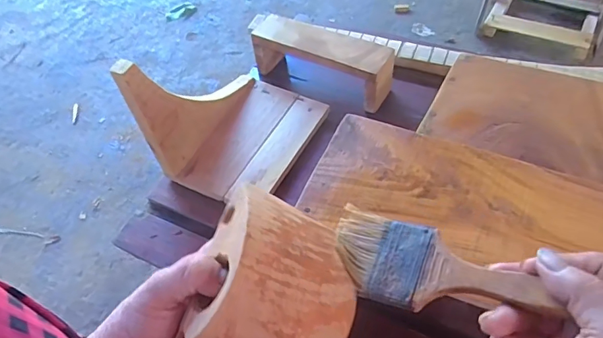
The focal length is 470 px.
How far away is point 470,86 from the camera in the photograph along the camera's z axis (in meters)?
0.611

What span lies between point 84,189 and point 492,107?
730 millimetres

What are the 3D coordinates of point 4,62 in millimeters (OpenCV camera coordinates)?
(-742, -268, 1172)

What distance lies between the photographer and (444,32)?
1095 mm

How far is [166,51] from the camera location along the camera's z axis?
113.8 cm

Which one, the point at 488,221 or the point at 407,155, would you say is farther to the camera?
the point at 407,155

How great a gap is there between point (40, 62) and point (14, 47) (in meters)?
0.114

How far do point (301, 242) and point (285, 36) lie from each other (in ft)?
1.525

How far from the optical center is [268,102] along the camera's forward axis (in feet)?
2.298

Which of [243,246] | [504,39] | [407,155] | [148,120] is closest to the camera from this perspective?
[243,246]

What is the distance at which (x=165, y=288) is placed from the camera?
27.9 cm

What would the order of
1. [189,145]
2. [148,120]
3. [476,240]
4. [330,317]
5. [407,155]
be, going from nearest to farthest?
[330,317] → [476,240] → [407,155] → [148,120] → [189,145]

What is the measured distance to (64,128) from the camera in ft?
3.308

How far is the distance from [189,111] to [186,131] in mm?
27

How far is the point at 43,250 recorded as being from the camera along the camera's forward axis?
0.813 metres

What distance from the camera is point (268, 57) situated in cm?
74.8

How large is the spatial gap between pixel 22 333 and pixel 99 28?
107.9 centimetres

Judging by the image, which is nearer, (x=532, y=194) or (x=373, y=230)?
(x=373, y=230)

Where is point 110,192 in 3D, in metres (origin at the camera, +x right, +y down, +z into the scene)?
(-0.359, 0.043, 0.883)

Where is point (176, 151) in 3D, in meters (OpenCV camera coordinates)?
(-0.162, -0.022, 0.607)

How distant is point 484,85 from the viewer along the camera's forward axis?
2.003 feet

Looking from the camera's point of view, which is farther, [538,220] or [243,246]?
[538,220]

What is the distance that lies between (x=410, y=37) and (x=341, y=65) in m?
0.514
